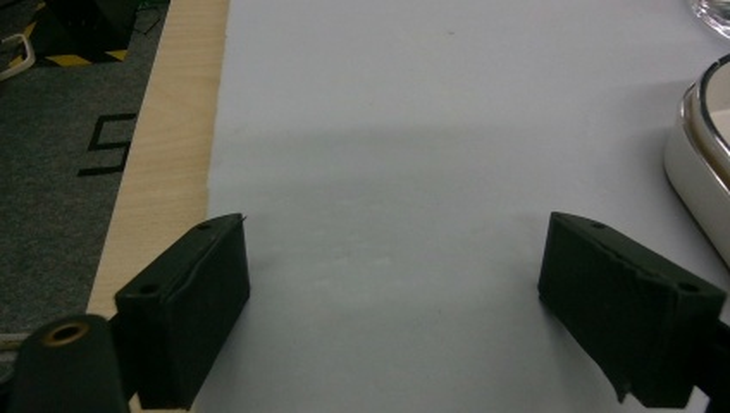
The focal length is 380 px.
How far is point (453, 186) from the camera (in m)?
0.119
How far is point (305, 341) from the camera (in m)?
0.097
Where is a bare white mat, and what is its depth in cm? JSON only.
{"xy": [448, 172], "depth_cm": 12.2}
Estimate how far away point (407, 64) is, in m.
0.147
